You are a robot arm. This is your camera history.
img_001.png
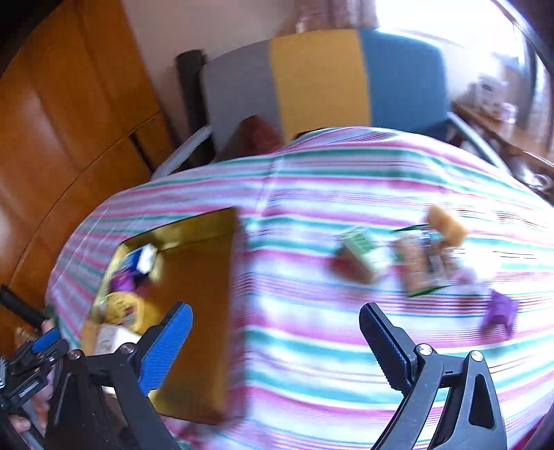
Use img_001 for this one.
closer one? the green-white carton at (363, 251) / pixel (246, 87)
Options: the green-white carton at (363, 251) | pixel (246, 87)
the green-white carton at (363, 251)
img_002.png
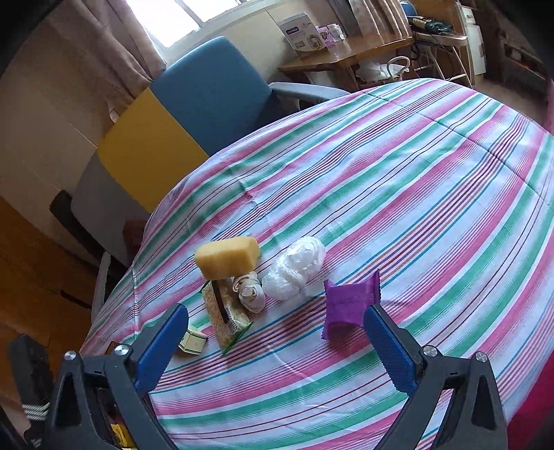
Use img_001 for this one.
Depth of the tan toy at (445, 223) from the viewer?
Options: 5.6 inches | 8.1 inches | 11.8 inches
8.1 inches
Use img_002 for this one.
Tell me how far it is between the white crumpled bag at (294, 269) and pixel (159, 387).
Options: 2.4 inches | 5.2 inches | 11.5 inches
11.5 inches
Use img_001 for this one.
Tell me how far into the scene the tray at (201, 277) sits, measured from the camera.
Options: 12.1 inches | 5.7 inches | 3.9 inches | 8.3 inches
12.1 inches
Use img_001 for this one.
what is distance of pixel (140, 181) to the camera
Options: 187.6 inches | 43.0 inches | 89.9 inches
43.0 inches
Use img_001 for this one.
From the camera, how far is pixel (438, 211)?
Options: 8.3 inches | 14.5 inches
8.3 inches
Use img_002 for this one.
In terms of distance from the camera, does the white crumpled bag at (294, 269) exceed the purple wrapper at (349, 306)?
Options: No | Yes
Yes
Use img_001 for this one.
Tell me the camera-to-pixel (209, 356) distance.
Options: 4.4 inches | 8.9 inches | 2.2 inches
8.9 inches
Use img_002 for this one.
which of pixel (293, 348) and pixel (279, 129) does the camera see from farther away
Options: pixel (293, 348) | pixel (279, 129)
pixel (279, 129)
